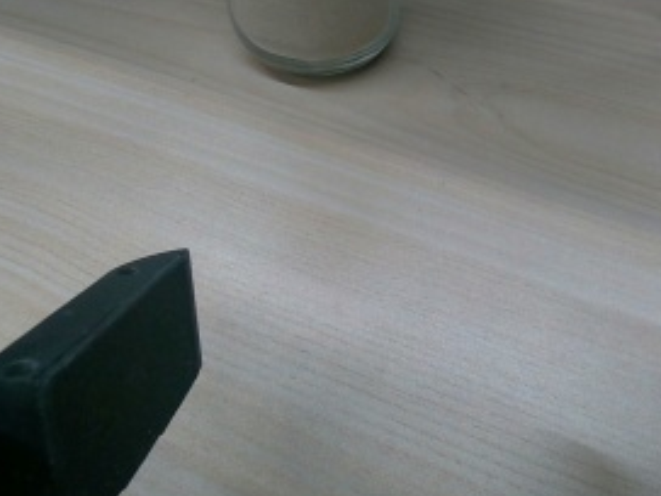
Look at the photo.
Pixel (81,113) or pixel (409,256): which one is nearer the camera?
Pixel (409,256)
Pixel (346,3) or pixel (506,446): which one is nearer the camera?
Pixel (506,446)
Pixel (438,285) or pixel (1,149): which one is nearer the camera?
Pixel (438,285)
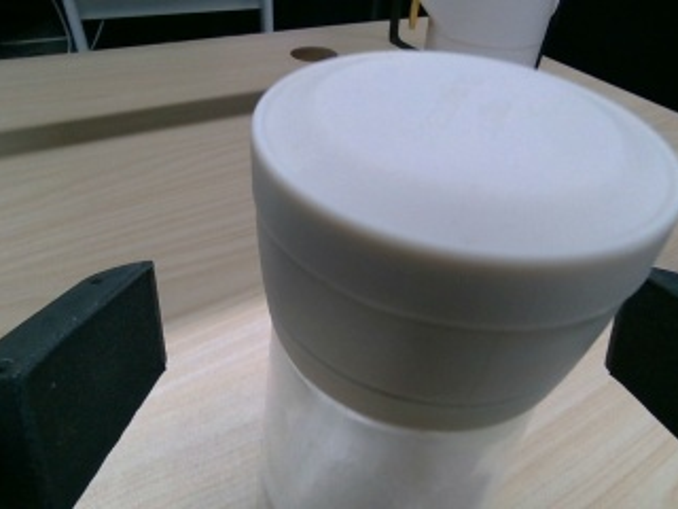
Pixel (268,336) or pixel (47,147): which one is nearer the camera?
Pixel (268,336)
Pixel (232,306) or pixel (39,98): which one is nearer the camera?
Pixel (232,306)
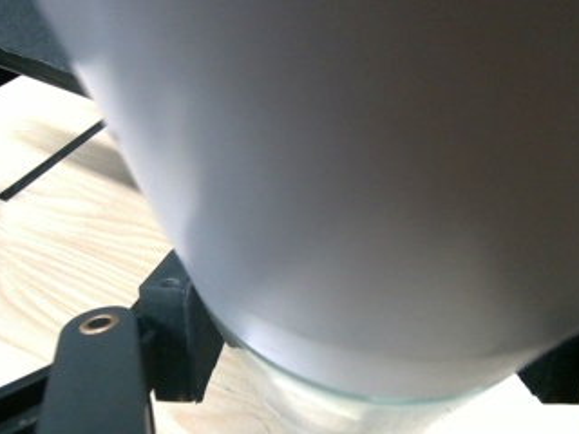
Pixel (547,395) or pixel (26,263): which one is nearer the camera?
Pixel (547,395)
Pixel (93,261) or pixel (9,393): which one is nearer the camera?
Pixel (9,393)
